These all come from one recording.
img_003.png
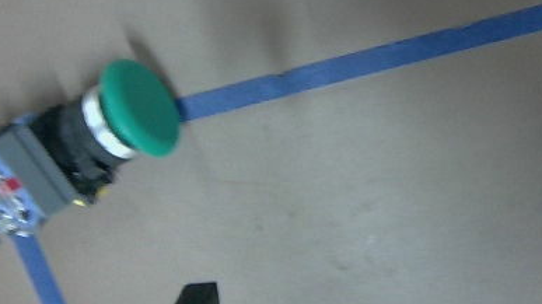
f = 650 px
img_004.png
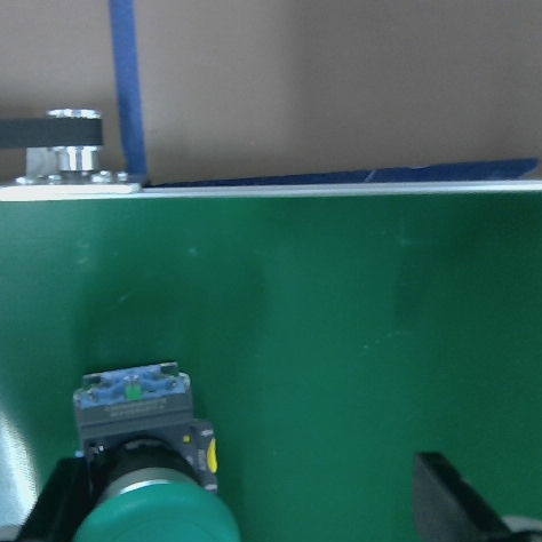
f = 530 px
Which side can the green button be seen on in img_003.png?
left

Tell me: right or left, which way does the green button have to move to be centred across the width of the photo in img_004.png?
right

